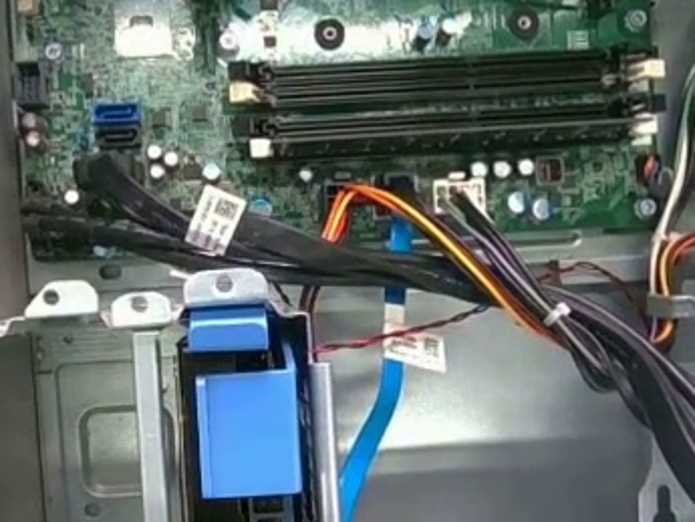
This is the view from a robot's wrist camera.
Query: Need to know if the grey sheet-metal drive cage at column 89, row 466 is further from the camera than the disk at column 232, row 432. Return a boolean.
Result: true
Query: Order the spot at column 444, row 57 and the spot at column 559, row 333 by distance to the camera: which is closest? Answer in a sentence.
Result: Between the spot at column 444, row 57 and the spot at column 559, row 333, the one that comes first in depth is the spot at column 559, row 333.
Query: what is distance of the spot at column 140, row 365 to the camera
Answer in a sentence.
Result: The spot at column 140, row 365 lies at roughly 16.5 centimeters from the camera.
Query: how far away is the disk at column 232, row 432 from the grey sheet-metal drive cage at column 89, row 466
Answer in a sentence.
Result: A string stretched from the grey sheet-metal drive cage at column 89, row 466 to the disk at column 232, row 432 would measure 17.0 centimeters.
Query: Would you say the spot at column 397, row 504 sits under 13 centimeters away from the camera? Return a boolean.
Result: false
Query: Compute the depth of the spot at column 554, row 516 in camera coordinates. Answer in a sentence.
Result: In this image, the depth of the spot at column 554, row 516 is roughly 33.6 centimeters.
